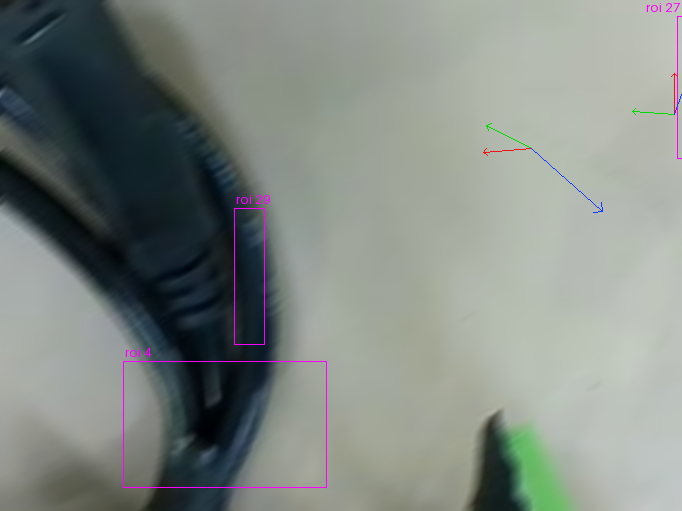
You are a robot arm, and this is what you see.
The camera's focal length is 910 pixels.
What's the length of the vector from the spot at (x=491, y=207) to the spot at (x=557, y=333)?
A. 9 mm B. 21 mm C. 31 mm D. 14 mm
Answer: C.
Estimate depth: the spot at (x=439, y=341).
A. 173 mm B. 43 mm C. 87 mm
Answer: A.
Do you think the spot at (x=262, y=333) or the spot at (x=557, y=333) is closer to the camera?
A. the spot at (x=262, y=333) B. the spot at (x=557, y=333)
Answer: A.
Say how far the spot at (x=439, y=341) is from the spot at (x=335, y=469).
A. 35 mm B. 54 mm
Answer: A.
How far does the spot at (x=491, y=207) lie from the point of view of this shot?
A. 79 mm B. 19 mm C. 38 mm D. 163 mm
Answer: D.
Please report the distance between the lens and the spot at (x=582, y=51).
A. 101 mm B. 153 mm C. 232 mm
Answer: B.
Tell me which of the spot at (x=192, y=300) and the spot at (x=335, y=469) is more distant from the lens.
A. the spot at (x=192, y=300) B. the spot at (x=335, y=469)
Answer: B.
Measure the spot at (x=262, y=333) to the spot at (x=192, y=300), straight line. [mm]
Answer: 15 mm
